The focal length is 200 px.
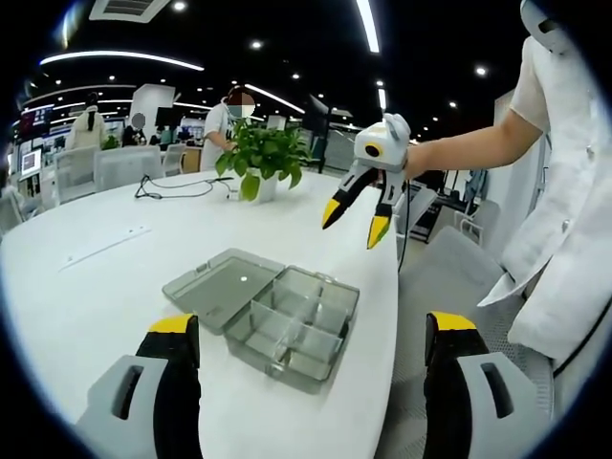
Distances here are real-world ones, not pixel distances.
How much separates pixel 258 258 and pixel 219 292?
0.323ft

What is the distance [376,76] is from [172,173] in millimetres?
4114

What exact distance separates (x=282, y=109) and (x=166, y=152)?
4051 mm

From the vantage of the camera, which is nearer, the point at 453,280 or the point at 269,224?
the point at 453,280

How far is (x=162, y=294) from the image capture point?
0.771 ft

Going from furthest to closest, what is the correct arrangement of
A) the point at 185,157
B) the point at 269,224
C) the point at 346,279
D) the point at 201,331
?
1. the point at 185,157
2. the point at 269,224
3. the point at 346,279
4. the point at 201,331

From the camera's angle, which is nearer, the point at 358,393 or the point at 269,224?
the point at 358,393

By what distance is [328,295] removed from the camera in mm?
294

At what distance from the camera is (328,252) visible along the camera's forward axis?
46.9 cm

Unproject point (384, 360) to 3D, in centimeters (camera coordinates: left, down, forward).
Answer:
(-9.7, 17.3, 20.8)

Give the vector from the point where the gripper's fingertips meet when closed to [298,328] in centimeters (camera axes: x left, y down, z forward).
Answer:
(1.6, 4.9, 8.3)

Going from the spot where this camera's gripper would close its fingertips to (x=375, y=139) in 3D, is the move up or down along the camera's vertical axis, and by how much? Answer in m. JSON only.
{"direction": "up", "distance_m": 0.184}

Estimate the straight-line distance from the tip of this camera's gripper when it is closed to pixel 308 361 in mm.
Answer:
129

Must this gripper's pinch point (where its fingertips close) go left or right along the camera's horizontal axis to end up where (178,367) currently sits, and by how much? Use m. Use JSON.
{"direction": "left", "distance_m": 0.059}

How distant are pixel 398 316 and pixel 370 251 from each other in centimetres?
22.1

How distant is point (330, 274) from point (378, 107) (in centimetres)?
534.0

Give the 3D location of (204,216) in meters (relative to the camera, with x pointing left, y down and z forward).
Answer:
(0.310, -0.034, 0.529)

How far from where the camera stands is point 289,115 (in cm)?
519.6

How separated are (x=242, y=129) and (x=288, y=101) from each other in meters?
5.20

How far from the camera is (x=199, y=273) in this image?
0.27 meters

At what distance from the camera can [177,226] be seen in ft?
1.45

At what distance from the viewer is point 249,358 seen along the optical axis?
17.0cm

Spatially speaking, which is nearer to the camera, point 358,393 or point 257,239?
point 358,393

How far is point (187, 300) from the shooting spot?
213mm

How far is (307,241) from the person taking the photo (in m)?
0.50

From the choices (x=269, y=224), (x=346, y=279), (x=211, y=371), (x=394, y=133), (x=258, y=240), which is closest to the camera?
(x=211, y=371)

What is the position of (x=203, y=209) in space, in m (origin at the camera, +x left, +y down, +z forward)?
(0.338, -0.058, 0.569)
